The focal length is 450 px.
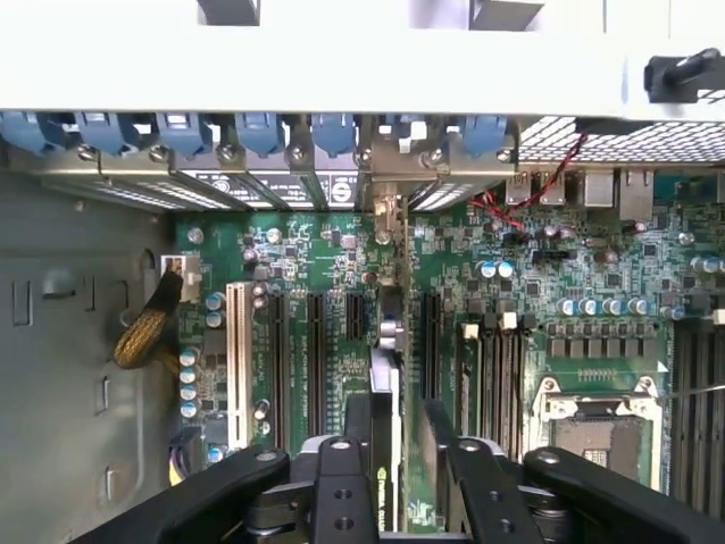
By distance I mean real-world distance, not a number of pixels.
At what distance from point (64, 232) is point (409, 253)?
0.157m

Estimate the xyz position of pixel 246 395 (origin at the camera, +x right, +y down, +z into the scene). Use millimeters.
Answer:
(-60, 64, 231)

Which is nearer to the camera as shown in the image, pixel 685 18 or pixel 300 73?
pixel 300 73

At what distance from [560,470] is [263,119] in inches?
4.27

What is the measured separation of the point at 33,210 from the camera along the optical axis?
14.0 cm

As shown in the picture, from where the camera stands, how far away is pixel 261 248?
24.1 cm

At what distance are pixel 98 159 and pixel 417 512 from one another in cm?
23.2

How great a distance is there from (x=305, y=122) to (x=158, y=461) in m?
0.194

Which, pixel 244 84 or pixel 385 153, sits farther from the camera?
pixel 385 153

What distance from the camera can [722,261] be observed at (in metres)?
0.243

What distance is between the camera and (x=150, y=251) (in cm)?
22.5

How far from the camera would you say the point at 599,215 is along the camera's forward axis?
238 millimetres

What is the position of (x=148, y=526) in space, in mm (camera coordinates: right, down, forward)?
(-36, 43, 74)

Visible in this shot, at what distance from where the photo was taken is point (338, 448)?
0.345 ft

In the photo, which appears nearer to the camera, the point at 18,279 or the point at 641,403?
the point at 18,279

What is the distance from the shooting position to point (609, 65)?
0.092m

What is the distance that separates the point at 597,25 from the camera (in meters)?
0.267

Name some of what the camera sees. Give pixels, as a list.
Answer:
- gpu [384,375]
